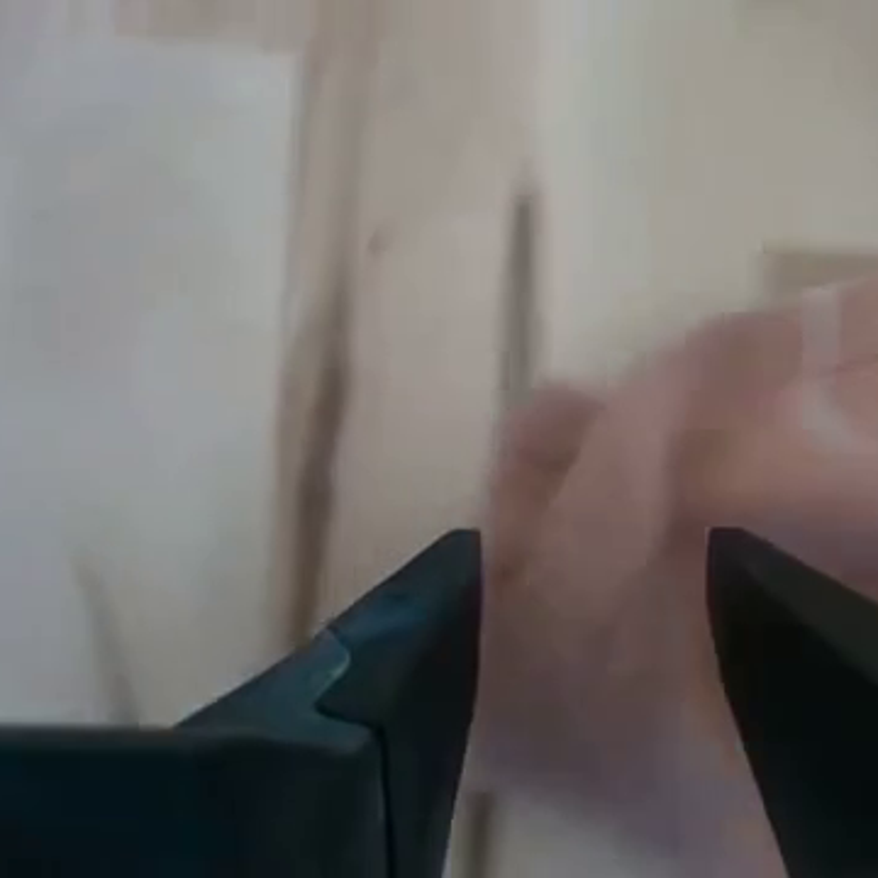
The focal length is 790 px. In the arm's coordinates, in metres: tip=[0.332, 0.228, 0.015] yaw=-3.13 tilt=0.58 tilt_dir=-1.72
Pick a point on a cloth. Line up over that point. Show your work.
Cloth: pixel (849, 464)
Going straight down, the gripper lands at: (576, 579)
Error right in the image ≈ 0.049 m
Error up in the image ≈ 0.019 m
Image right, in the arm's axes = (cos(yaw), sin(yaw)) = (cos(-3.13), sin(-3.13)) = (-1.000, -0.012)
Image up, in the arm's axes = (-sin(yaw), cos(yaw)) = (0.012, -1.000)
Move = error right × image right + error up × image up = 0.049 × (-1.000, -0.012) + 0.019 × (0.012, -1.000) = (-0.049, -0.020) m
Goal = tip + move = (0.332, 0.228) + (-0.049, -0.020) = (0.283, 0.208) m
Distance to move = √((-0.049)² + (-0.020)²) = 0.053 m
Already lined up (within 0.02 m)? 0.053 ≥ 0.02, so no
